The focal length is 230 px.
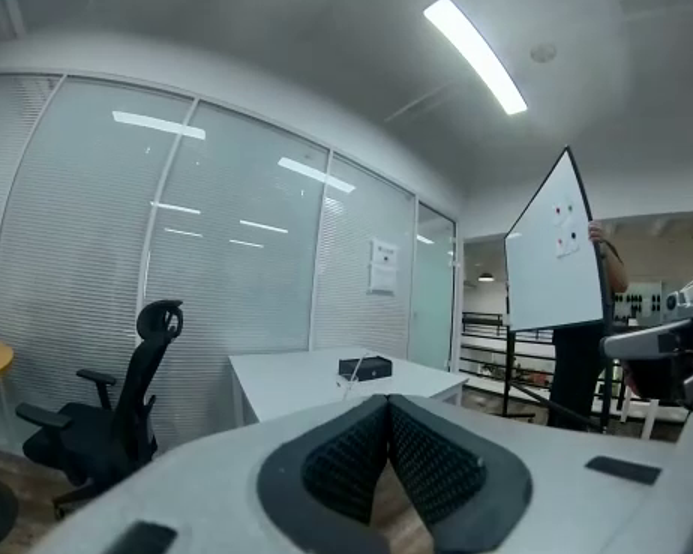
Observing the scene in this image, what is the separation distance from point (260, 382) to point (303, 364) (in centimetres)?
37.2

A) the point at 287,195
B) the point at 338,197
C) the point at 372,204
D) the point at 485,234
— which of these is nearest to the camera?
the point at 287,195

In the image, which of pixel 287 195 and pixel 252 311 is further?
pixel 287 195

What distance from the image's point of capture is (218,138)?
1.324 metres

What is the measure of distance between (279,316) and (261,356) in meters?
0.295

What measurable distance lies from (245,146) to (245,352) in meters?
1.376

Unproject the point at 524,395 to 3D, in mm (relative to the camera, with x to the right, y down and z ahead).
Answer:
(2068, 1426, 1985)

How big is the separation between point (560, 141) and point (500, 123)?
83.7 centimetres

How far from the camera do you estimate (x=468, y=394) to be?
246.0 cm

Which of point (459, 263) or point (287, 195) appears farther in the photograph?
point (459, 263)

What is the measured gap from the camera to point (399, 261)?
2.215m

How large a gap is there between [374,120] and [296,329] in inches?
86.60

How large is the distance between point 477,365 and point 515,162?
9.996 feet

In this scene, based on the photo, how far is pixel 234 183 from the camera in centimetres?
139.6

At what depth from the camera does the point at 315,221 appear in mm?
1721

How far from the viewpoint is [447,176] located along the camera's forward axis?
113.50 inches

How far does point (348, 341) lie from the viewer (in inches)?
71.97

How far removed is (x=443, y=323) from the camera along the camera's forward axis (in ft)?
8.874

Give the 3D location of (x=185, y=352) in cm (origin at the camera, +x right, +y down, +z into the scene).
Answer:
(-95.7, 42.6, 118.3)

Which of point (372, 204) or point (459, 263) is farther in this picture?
point (459, 263)

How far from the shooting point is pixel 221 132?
133.3 cm

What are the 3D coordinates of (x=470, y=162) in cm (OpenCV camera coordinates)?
(183.3, -177.9, 292.9)

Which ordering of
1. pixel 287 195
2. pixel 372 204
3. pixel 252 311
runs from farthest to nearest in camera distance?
pixel 372 204
pixel 287 195
pixel 252 311
